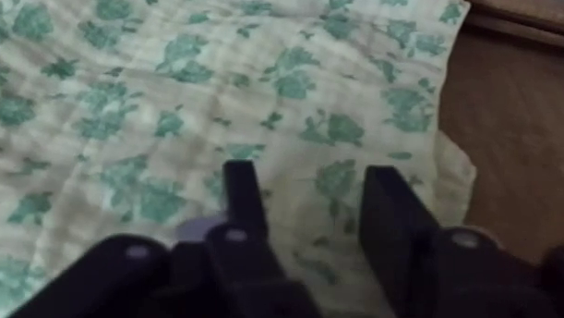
[request] Give the depth of point (248, 82) relative to the camera. Measure in m.
[reply] 0.22 metres
[request] Along the viewing direction, how far away is point (375, 262)? Measure in m.
[reply] 0.17 metres
[request] the depth at point (216, 131)? Measure in m.
[reply] 0.20 metres
[request] If I'm looking through this camera, how far away is point (87, 133)? Measure in m.
[reply] 0.18 metres
[request] Estimate the camera's range to point (305, 275). Measure in m.
[reply] 0.16 metres
[request] Is point (473, 114) or point (273, 197) the nearer one?
[reply] point (273, 197)
[request] What's the as-the-crow-flies distance from point (473, 114) to point (216, 131)? Measure in m.
[reply] 0.12 metres
